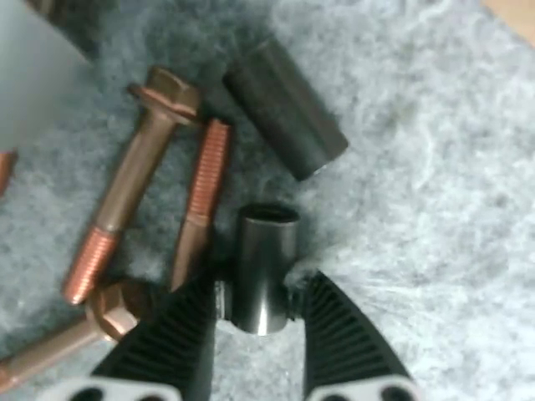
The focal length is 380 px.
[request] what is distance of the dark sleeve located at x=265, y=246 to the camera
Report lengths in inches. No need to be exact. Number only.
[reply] 4
